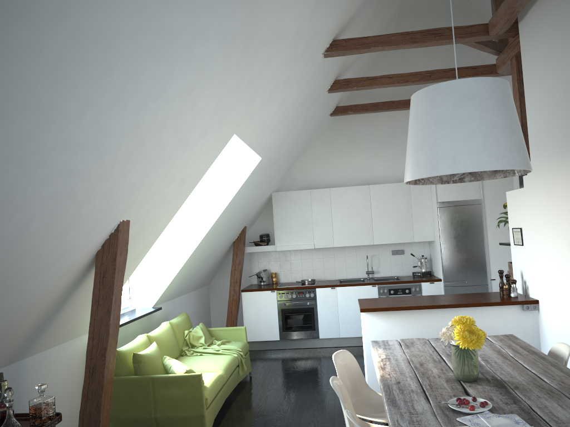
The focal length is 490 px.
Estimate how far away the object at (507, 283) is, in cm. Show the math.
Edges: (502, 269), (504, 297)
Actual span ≈ 28.4 cm
Apparent span = √((504 - 502)² + (297 - 269)²) = 28 px
Distance from the camera = focal length × actual span / apparent span = 490 × 28.4 / 28 = 497.0 cm
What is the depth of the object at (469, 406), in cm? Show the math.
Edges: (447, 402), (491, 407)
Actual span ≈ 21.8 cm
Apparent span = √((491 - 447)² + (407 - 402)²) = 44 px
Distance from the camera = focal length × actual span / apparent span = 490 × 21.8 / 44 = 242.8 cm
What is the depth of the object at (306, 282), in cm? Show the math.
Edges: (299, 282), (315, 281)
Actual span ≈ 25.2 cm
Apparent span = √((315 - 299)² + (282 - 281)²) = 16 px
Distance from the camera = focal length × actual span / apparent span = 490 × 25.2 / 16 = 771.8 cm
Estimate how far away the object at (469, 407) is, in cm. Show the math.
Edges: (456, 407), (476, 407)
Actual span ≈ 9.9 cm
Apparent span = 476 - 456 = 20 px
Distance from the camera = focal length × actual span / apparent span = 490 × 9.9 / 20 = 242.6 cm
